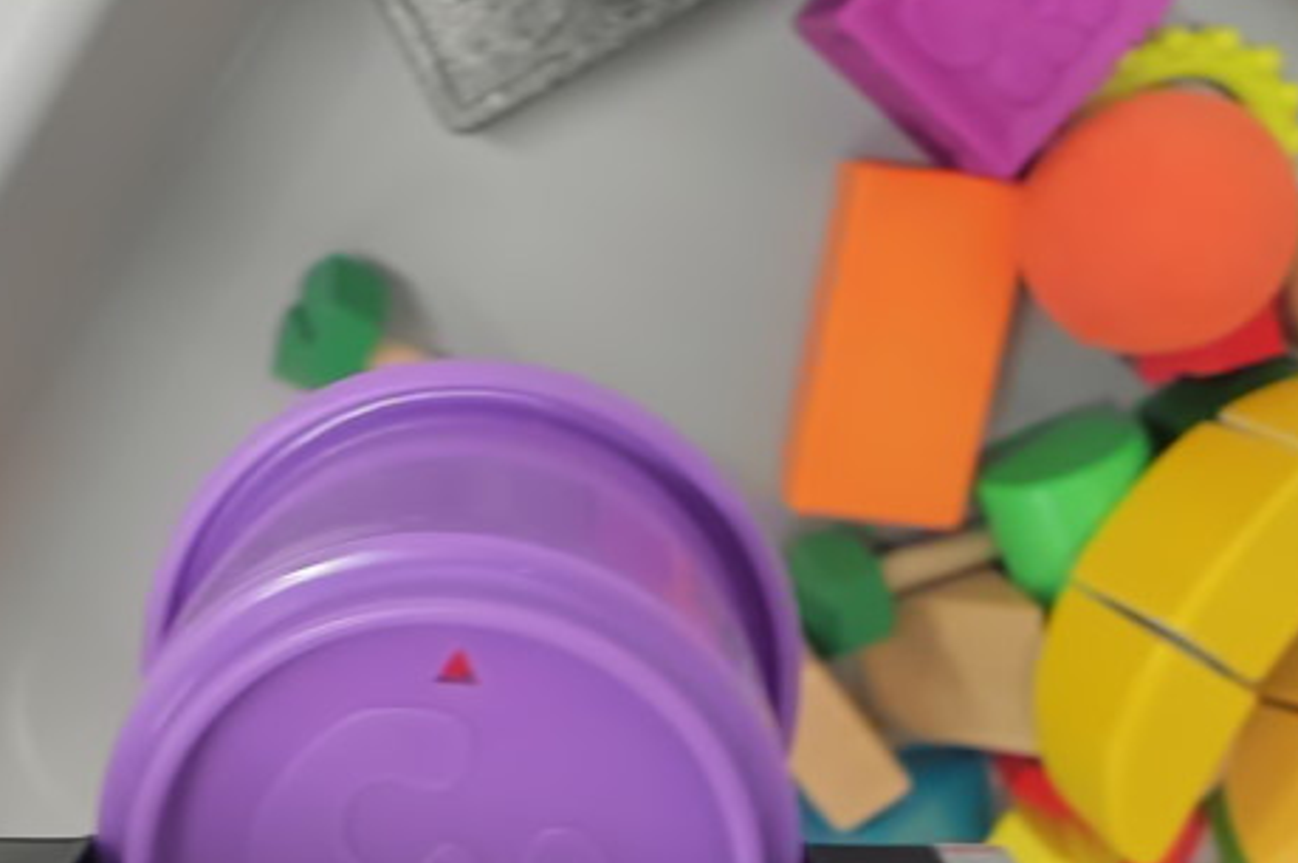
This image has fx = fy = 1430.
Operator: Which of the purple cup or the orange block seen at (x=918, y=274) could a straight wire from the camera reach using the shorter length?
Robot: the purple cup
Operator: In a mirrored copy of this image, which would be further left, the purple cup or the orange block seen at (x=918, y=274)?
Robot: the orange block
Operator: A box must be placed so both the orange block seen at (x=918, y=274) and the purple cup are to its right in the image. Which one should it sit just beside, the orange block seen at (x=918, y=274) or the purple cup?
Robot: the purple cup
